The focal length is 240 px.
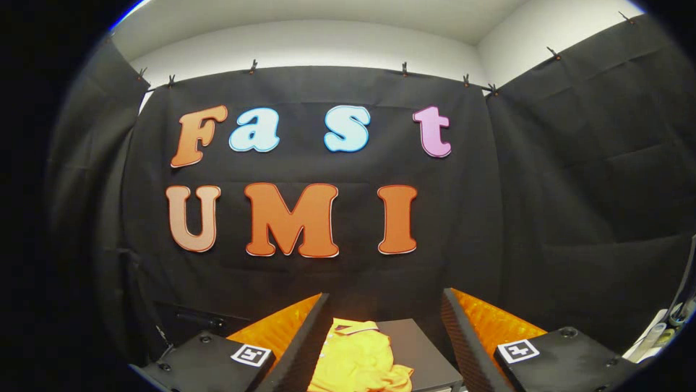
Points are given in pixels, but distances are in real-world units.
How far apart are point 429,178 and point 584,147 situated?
75.6 cm

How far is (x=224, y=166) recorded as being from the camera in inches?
38.15

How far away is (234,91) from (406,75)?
98.1cm

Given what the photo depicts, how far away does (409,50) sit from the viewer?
1.444 metres

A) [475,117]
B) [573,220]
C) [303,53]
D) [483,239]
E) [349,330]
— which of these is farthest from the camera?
[303,53]

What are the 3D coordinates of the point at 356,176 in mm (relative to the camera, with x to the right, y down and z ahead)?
(36, -94, 1012)

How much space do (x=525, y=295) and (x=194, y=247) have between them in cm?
155.0

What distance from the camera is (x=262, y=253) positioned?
892mm

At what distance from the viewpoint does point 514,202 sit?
97.7cm

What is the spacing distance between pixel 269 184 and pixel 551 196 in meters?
1.235

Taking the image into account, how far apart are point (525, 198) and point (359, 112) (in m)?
0.960

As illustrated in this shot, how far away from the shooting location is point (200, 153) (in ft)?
3.208

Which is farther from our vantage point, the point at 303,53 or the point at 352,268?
the point at 303,53

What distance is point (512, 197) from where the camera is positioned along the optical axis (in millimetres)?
994

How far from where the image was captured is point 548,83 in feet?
2.402

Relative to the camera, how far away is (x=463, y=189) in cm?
105.7

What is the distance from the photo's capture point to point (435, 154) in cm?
108.3

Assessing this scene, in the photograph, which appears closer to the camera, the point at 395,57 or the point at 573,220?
the point at 573,220

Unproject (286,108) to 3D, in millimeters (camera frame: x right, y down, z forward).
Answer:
(-323, -494, 1081)

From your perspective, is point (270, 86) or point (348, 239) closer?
point (348, 239)

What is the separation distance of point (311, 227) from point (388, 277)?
0.396 m

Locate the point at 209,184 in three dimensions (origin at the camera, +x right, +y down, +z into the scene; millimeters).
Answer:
(-629, -59, 941)

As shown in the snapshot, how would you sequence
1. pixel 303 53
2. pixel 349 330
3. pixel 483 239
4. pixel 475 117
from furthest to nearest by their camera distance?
pixel 303 53
pixel 475 117
pixel 483 239
pixel 349 330
